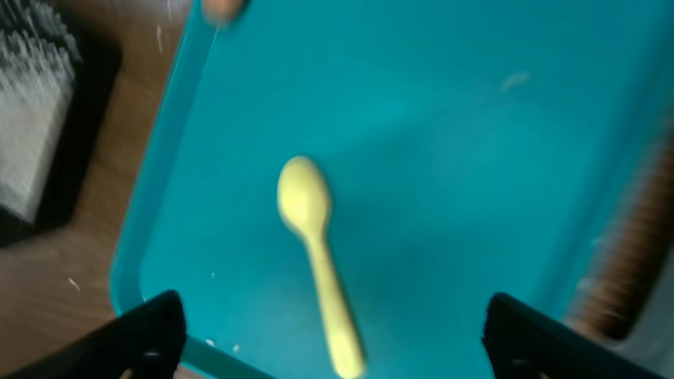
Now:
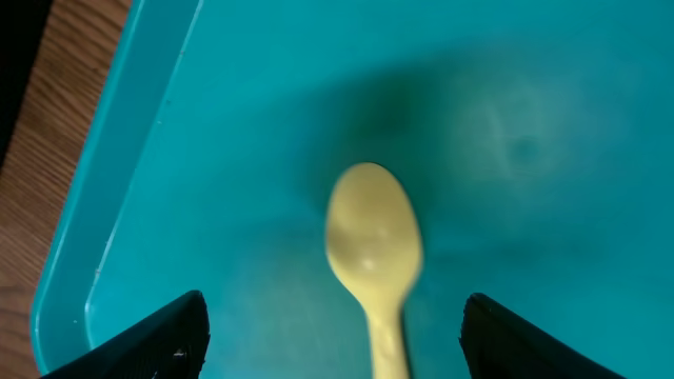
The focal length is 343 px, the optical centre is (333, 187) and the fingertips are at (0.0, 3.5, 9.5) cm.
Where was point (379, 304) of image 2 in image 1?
[311, 224]
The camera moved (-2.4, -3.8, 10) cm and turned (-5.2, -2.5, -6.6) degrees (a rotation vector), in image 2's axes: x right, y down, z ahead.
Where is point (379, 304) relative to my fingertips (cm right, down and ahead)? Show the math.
Same point in image 1: (311, 224)
Lens distortion: small
With the camera's turn undone = (311, 224) rotated by (5.2, 2.5, 6.6) degrees = (324, 191)
Parallax in y = 191 − 304 = -113 px
Pixels from centre = 191 − 187 = 4 px
Depth = (focal length × move down − pixels from centre × move ahead) ÷ parallax = (343 × (-3.8) − 4 × 10) ÷ (-113) = (-1303.4 − 40) ÷ (-113) = -1343.4 ÷ (-113) = 11.9 cm
Right of the camera = (x − centre x) × depth ÷ focal length = (379 − 333) × 11.9 ÷ 343 = 1.6 cm
Down from the camera = (y − centre y) × depth ÷ focal length = (304 − 187) × 11.9 ÷ 343 = 4.1 cm
Offset = (right, down, depth) − fingertips = (1.6, 4.1, 11.9) − (0.0, 3.5, 9.5) = (1.6, 0.6, 2.4) cm
Between the fingers? no
